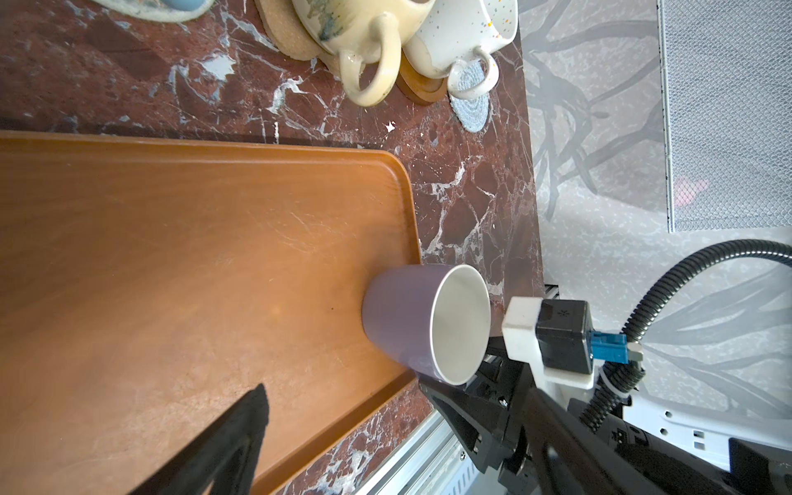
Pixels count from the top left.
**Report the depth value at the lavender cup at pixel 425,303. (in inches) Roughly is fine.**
Maybe 8in.

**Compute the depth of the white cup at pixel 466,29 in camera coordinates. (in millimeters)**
Somewhere near 250mm.

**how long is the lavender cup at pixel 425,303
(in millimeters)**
Probably 114mm.

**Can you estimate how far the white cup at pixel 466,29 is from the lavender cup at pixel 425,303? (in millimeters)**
The distance is about 229mm.

